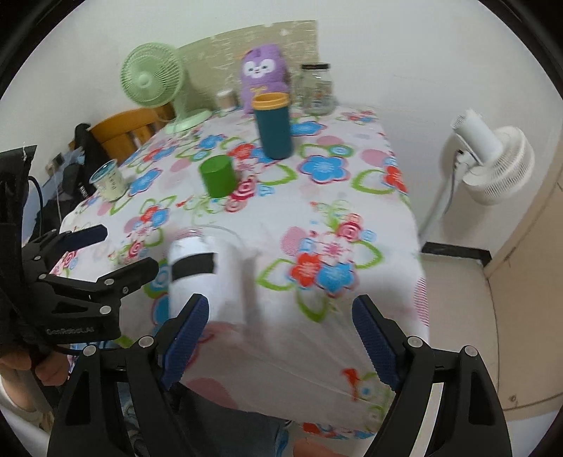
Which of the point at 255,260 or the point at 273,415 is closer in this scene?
the point at 273,415

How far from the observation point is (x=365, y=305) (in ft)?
0.328

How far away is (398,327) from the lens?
0.261ft

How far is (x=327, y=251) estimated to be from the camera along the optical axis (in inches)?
8.81

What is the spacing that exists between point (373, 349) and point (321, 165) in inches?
11.84

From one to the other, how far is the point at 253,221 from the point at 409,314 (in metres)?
0.204

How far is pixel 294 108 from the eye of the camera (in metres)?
0.540

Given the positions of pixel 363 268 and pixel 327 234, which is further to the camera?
pixel 327 234

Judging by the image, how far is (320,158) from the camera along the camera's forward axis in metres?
0.342

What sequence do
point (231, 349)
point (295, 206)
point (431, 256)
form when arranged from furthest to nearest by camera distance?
point (431, 256)
point (295, 206)
point (231, 349)

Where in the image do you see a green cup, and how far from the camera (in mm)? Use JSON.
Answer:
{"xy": [218, 176], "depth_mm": 281}

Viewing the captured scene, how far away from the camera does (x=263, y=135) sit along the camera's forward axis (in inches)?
12.84

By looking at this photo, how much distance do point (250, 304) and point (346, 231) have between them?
131 mm

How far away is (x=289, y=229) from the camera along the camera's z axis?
0.249 meters

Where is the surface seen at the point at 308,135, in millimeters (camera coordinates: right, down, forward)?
(57, -216, 406)

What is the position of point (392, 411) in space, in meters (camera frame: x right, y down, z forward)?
(0.032, 0.049, 0.041)

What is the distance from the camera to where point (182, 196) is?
325mm

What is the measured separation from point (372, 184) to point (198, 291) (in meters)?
0.264

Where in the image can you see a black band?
(195, 265)

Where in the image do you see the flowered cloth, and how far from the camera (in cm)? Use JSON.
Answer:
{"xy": [352, 183], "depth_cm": 29.1}
